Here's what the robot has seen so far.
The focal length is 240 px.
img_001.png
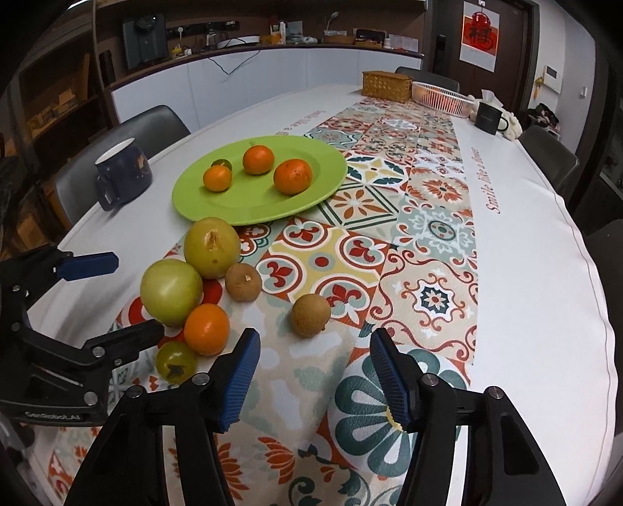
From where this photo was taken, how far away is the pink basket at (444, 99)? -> Approximately 58.4 cm
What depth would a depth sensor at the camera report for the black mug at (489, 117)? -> Approximately 50.5 cm
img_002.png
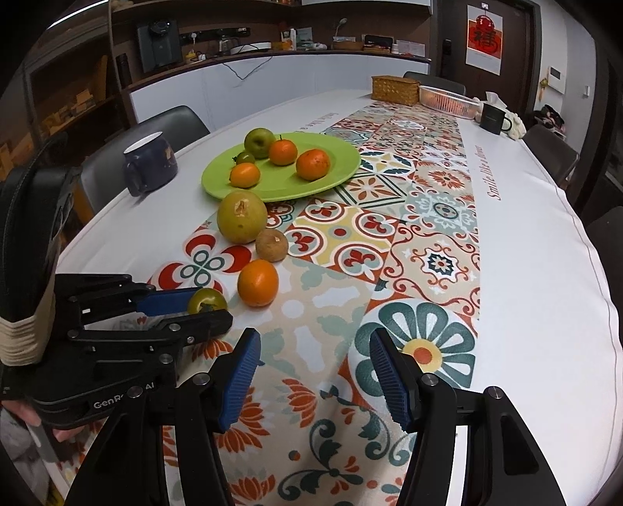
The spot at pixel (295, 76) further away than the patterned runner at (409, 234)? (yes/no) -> Yes
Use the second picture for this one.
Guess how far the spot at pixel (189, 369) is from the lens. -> Approximately 14.6 cm
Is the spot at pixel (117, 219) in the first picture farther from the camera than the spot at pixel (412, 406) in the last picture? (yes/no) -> Yes
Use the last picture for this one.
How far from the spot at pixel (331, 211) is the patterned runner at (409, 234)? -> Approximately 8.5 cm
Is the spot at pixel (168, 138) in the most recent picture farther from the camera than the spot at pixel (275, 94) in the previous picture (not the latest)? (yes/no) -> No
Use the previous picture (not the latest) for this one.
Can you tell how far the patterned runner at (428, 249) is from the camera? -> Approximately 21.2 cm
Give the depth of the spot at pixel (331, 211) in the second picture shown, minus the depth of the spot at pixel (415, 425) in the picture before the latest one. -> 19.0 cm
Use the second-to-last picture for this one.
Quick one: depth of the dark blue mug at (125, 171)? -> Approximately 25.3 cm
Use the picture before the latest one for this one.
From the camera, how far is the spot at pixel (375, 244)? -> Approximately 21.6 cm
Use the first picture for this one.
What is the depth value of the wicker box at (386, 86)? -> Approximately 62.0 cm
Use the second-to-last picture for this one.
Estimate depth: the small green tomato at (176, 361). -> Approximately 12.5 cm
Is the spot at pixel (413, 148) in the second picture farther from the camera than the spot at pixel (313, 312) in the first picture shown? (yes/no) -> Yes
